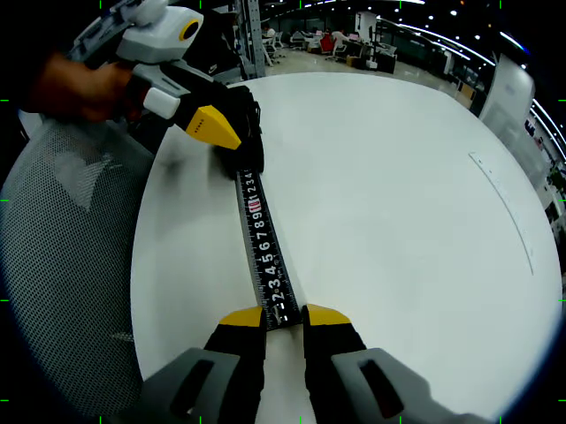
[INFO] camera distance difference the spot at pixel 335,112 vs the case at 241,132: 12 cm.
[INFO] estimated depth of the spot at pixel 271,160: 21 cm.
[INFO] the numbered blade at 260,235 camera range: 14 cm.
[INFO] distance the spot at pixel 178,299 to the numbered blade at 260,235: 9 cm.
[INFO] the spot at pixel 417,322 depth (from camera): 11 cm.
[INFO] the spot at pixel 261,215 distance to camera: 15 cm.
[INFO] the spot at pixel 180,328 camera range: 12 cm.
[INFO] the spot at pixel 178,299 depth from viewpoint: 13 cm.
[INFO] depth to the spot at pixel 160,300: 13 cm.
